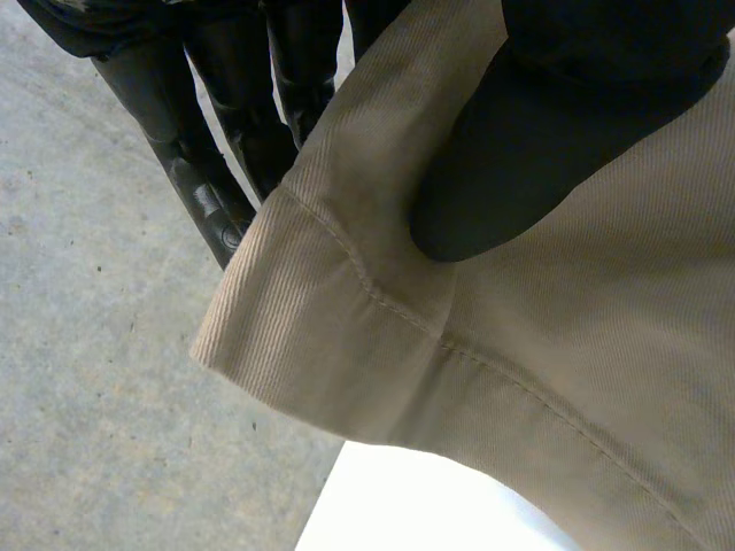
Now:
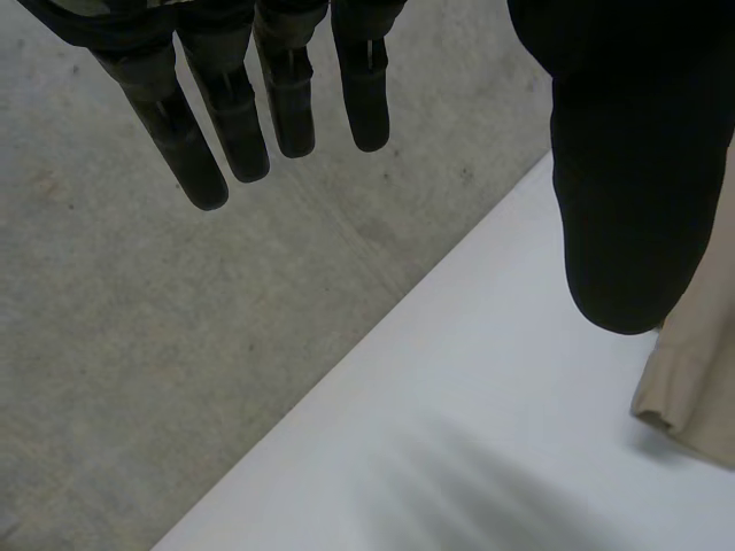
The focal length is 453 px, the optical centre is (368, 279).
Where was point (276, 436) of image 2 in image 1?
[318, 522]
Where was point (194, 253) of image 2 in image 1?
[144, 339]
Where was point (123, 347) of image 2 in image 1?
[96, 482]
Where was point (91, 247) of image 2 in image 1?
[15, 378]
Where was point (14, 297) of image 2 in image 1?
out of view
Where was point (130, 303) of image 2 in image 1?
[87, 427]
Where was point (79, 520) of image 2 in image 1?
out of view
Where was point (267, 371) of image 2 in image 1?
[281, 446]
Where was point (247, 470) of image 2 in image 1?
out of view
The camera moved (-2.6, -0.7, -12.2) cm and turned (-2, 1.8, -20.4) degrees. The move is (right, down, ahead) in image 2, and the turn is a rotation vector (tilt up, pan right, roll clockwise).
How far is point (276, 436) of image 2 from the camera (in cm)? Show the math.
Match in image 1: (318, 522)
Lens distortion: small
Corrected for the turn = (318, 522) rotated by (2, -1.8, 20.4) degrees = (227, 469)
Disparity in x = 227 - 276 = -49 px
Pixels from centre = 227 - 368 = -141 px
Depth = (focal length · move right - pixels from centre · move ahead) / disparity = (453 · (-2.6) - (-141) · (-12.2)) / (-49) = (-1177.8 - 1720.2) / (-49) = -2898 / (-49) = 59.1 cm
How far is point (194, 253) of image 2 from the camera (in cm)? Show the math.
Match in image 1: (144, 339)
Lens distortion: small
Corrected for the turn = (144, 339) rotated by (2, -1.8, 20.4) degrees = (122, 239)
Disparity in x = 122 - 194 = -72 px
Pixels from centre = 122 - 368 = -246 px
Depth = (focal length · move right - pixels from centre · move ahead) / disparity = (453 · (-2.6) - (-246) · (-12.2)) / (-72) = (-1177.8 - 3001.2) / (-72) = -4179 / (-72) = 58.0 cm
